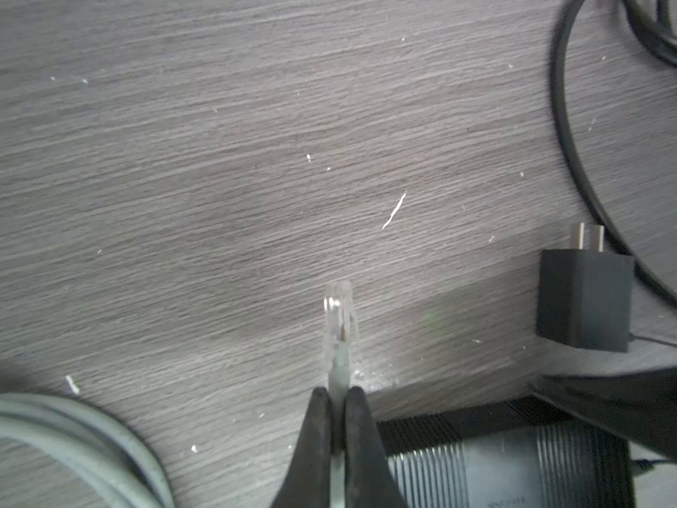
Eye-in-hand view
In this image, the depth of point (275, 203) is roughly 15.6 centimeters.
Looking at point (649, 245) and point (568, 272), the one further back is point (649, 245).
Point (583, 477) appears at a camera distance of 15.0 centimeters.
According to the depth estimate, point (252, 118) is 15.5 centimeters from the camera.
